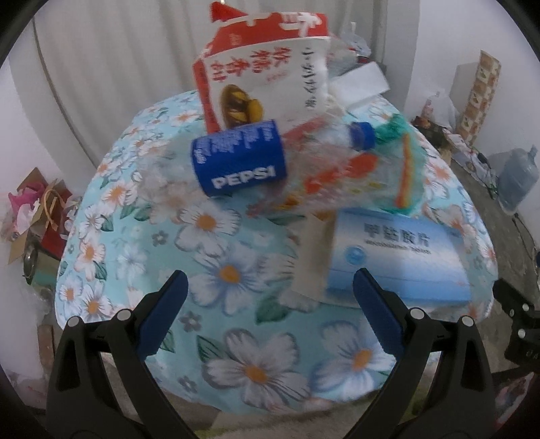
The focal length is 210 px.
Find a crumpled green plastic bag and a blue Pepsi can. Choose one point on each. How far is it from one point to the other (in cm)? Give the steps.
Crumpled green plastic bag: at (405, 162), depth ≈ 13.4 cm
Blue Pepsi can: at (239, 158), depth ≈ 16.9 cm
Offset across the image ≈ 13.1 cm
Depth offset = 16.9 - 13.4 = 3.5 cm
Total distance = sqrt(offset across the image^2 + depth offset^2) = sqrt(13.1^2 + 3.5^2) = 13.6 cm
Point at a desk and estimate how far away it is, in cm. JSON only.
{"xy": [236, 337], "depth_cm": 13.4}
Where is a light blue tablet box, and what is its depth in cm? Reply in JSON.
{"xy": [398, 260], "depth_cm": 12.9}
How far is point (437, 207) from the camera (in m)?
0.192
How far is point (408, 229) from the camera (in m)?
0.142
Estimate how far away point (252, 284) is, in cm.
15.9
